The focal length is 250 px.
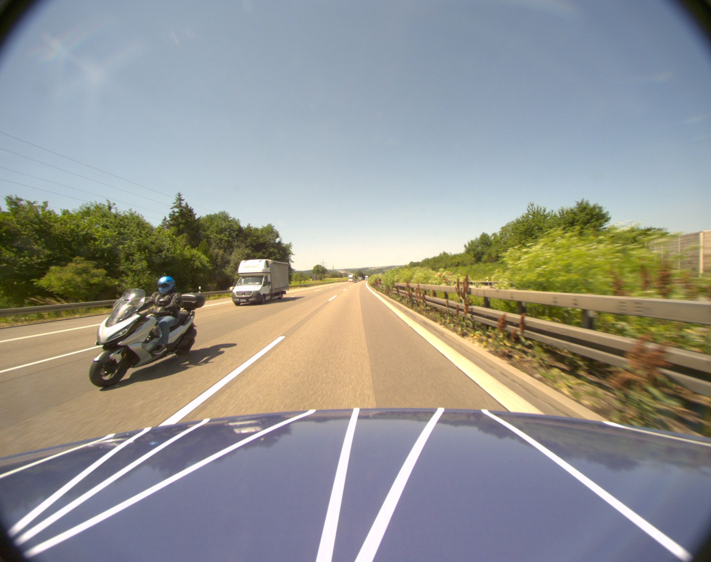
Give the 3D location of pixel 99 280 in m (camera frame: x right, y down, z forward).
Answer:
(-17.27, -0.19, 16.78)

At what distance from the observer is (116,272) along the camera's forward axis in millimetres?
19652

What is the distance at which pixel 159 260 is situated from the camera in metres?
23.2

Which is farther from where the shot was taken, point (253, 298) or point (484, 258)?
point (484, 258)

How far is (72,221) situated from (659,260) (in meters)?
28.2

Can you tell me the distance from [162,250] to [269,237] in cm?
3518

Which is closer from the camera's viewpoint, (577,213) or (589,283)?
(589,283)

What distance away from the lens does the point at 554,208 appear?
143 ft

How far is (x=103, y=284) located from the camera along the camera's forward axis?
17385mm

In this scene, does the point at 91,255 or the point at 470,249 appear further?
the point at 470,249

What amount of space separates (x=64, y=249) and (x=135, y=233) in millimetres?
5277

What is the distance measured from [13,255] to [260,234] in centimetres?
4330

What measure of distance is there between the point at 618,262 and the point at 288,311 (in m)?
12.8

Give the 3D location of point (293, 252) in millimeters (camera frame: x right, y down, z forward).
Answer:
(-17634, -8746, 69864)

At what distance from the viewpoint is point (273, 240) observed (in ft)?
194

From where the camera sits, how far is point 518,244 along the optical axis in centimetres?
4528

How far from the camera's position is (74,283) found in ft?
51.9

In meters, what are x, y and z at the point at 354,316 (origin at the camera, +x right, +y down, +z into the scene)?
(-0.12, 1.45, 11.05)

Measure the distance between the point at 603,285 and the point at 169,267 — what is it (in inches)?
1231

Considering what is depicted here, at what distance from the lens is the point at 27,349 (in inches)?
276

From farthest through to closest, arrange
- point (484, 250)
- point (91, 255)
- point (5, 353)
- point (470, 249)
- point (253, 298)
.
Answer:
point (470, 249) > point (484, 250) > point (91, 255) > point (253, 298) > point (5, 353)

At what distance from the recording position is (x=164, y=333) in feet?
15.2

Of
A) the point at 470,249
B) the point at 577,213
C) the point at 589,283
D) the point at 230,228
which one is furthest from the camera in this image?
the point at 470,249
